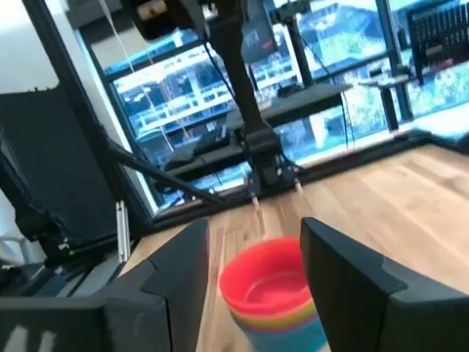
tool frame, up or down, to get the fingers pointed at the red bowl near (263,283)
down

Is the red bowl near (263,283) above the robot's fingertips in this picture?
no

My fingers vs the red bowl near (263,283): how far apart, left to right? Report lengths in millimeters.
31 mm right

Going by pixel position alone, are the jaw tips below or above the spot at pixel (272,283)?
above

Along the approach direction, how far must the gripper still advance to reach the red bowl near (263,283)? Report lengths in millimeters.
221 mm

